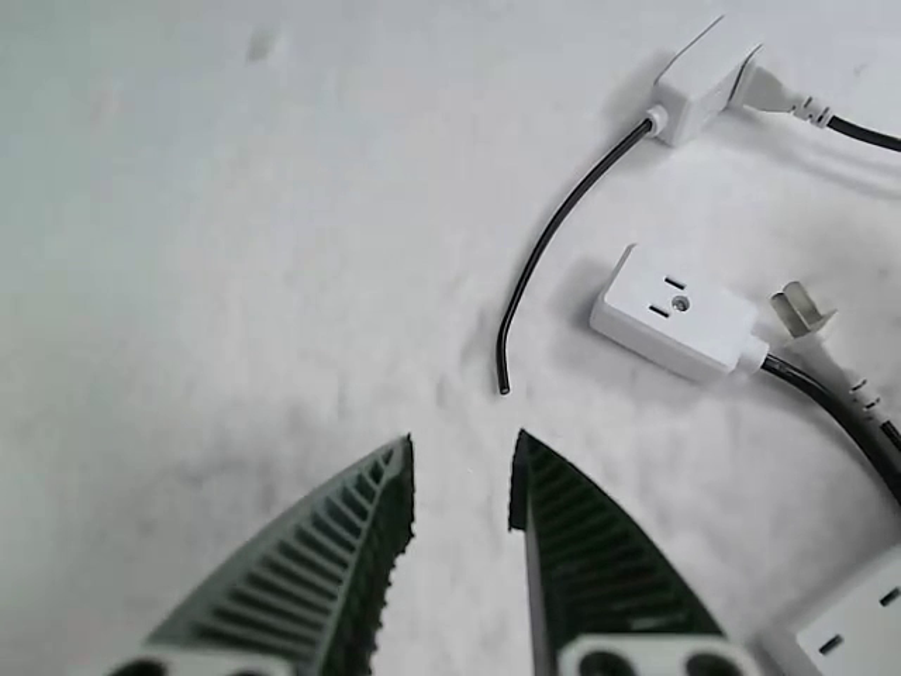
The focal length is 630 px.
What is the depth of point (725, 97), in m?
0.26
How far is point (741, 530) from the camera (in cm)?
19.9
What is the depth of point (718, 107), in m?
0.27
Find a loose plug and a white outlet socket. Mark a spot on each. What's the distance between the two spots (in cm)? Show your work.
Loose plug: at (800, 307), depth ≈ 21.2 cm
White outlet socket: at (676, 310), depth ≈ 21.1 cm
Offset across the image ≈ 4.1 cm
Depth offset = 21.2 − 21.1 = 0.1 cm
Straight-line distance = √(offset across the image² + depth offset²) = √(4.1² + 0.1²) = 4.1 cm
